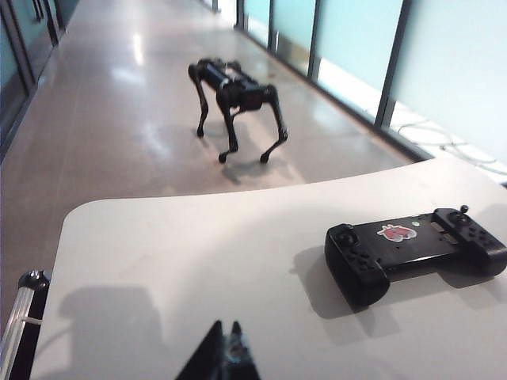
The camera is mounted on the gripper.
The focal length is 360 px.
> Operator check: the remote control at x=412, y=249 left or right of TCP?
For the remote control at x=412, y=249, it's right.
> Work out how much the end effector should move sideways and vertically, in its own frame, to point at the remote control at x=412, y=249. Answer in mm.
Shift 198 mm to the right and 206 mm down.
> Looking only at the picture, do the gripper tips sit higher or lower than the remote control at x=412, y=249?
In the picture, the gripper tips appear lower than the remote control at x=412, y=249.
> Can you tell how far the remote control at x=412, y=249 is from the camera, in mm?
I'd estimate 454 mm.
